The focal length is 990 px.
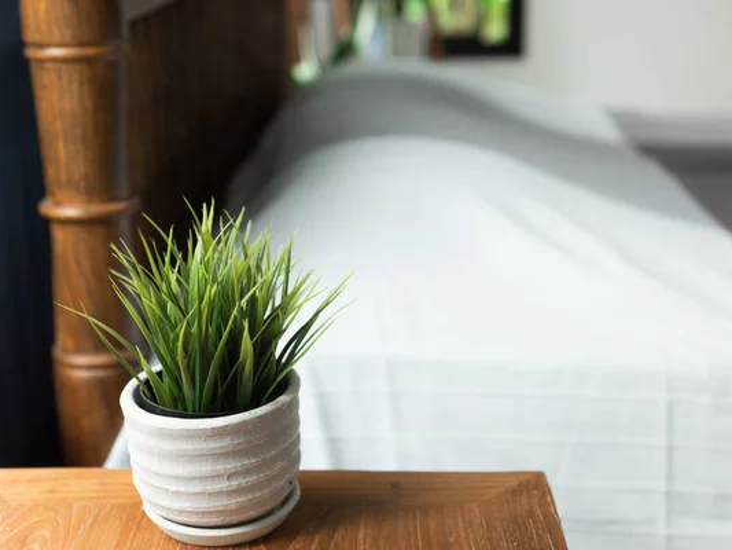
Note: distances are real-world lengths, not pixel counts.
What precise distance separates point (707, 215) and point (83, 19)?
88 centimetres

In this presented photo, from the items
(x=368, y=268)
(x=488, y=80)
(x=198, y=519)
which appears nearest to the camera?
(x=198, y=519)

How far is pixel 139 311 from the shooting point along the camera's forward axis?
103 cm

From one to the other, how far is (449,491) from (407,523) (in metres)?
0.05

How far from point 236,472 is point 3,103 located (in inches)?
23.4

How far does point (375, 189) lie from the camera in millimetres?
1164

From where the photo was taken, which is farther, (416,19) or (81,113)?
(416,19)

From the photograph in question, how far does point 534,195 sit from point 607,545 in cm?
44

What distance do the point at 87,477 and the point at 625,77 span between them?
3458mm

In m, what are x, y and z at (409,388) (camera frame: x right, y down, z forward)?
(0.04, 0.11, 0.96)

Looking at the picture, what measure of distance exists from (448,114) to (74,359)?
801 millimetres

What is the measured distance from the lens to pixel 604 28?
3.74 meters

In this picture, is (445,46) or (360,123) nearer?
(360,123)

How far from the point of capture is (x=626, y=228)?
47.4 inches

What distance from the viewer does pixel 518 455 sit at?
3.15ft

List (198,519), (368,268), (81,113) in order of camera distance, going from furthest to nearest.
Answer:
1. (368,268)
2. (81,113)
3. (198,519)

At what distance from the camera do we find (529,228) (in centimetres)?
114

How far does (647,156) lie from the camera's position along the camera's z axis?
1.75 metres

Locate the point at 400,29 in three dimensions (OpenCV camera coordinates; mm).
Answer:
(108, -774, 3121)

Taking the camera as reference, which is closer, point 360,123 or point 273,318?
point 273,318

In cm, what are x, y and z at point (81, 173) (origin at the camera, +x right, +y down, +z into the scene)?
(-25, -9, 87)

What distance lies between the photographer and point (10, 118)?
1035 mm

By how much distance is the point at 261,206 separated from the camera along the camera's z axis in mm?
1249
